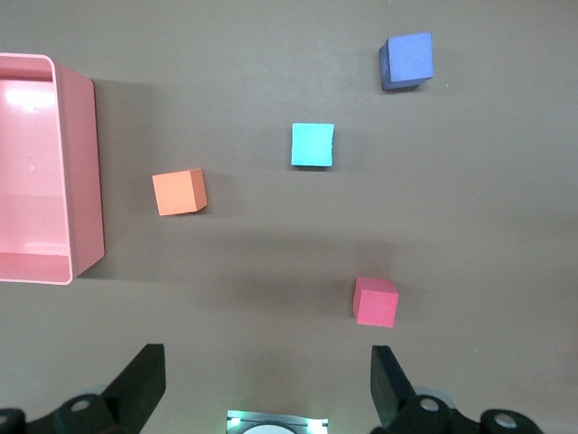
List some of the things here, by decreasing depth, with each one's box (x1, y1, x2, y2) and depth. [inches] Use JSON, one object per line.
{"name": "pink plastic bin", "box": [0, 53, 104, 285], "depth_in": 23.9}
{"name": "pink cube", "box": [353, 277, 398, 327], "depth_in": 21.8}
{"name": "orange cube", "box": [153, 168, 207, 216], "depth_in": 20.9}
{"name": "blue cube", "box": [292, 123, 334, 167], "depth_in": 20.0}
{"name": "blue cube", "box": [379, 33, 434, 90], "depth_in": 18.8}

